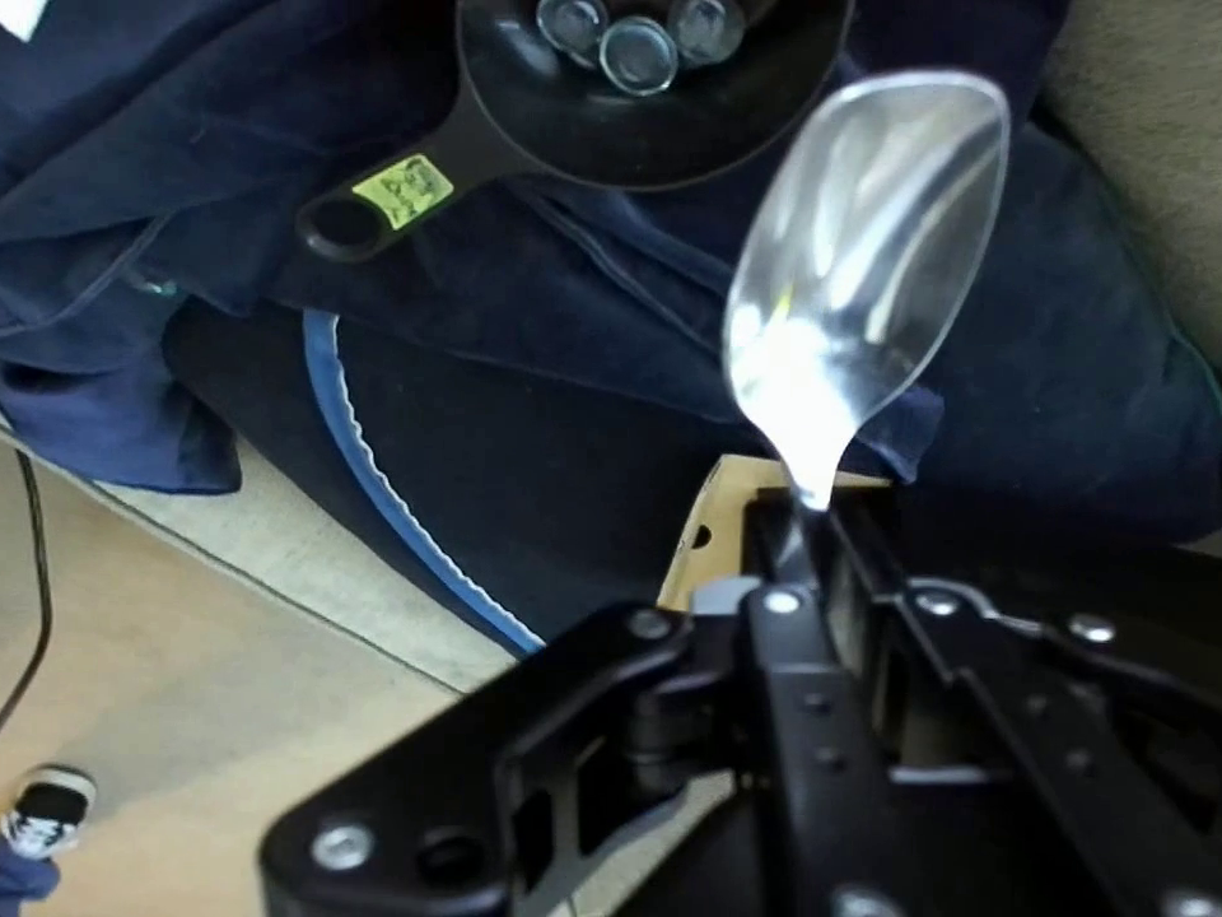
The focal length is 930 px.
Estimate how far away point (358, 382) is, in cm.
36.3
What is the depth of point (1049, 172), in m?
0.298
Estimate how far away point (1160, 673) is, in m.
0.111
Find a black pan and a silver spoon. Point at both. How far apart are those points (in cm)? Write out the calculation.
Black pan: pixel (691, 153), depth ~ 24.5 cm
Silver spoon: pixel (862, 241), depth ~ 14.9 cm
Offset in the image plane ~ 5.1 cm
Depth offset = 24.5 - 14.9 = 9.6 cm
Total distance = sqrt(offset in the image plane**2 + depth offset**2) = sqrt(5.1**2 + 9.6**2) = 10.9 cm
